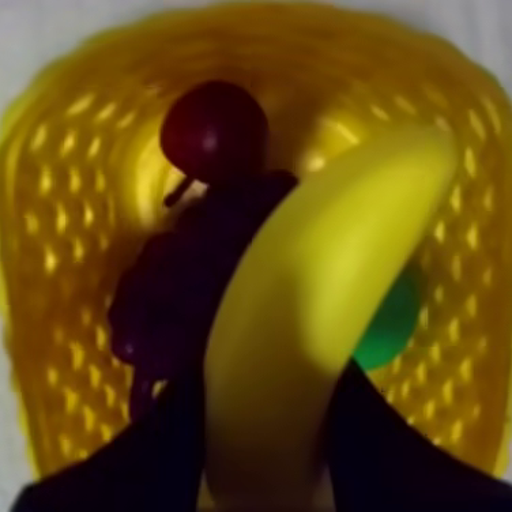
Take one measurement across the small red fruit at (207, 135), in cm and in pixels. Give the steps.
Real span ≈ 4.5 cm
Opposite edges: (164, 152), (263, 115)
Span in the image = √((263 − 164)² + (152 − 115)²) = 106 px
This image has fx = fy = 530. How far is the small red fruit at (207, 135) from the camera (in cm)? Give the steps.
Depth = focal length × real span / span in the image = 530 × 4.5 / 106 = 22.5 cm
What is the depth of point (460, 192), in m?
0.21
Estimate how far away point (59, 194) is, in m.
0.18
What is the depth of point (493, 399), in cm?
19.5
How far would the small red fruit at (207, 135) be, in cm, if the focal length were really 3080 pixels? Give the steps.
Depth = focal length × real span / span in the image = 3080 × 4.5 / 106 = 130.8 cm
